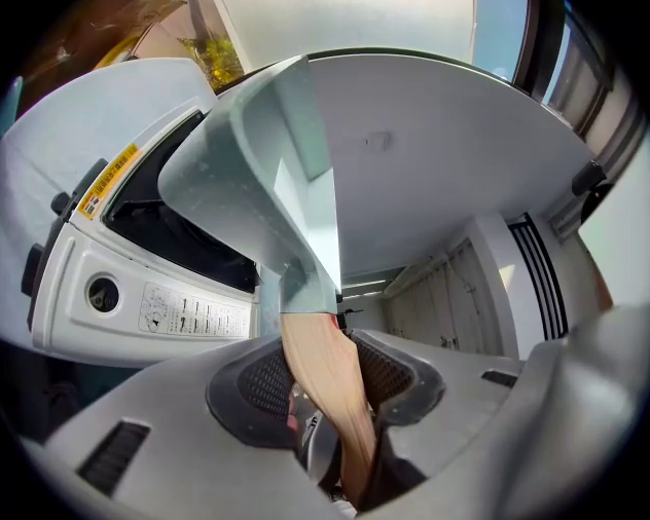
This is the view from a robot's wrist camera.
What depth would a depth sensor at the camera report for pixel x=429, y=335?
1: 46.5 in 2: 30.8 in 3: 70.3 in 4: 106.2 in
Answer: 4: 106.2 in
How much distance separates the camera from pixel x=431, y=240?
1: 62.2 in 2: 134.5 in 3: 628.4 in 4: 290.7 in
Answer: 1: 62.2 in
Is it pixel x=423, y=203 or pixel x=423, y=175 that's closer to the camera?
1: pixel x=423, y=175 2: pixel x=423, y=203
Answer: 1: pixel x=423, y=175
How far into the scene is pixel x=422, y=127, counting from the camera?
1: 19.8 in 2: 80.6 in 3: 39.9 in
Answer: 1: 19.8 in
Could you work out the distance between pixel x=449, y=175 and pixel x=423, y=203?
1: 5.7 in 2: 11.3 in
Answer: 2: 11.3 in
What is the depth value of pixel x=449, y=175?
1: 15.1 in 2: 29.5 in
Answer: 2: 29.5 in
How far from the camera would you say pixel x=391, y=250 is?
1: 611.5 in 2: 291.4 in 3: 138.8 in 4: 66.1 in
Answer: 4: 66.1 in
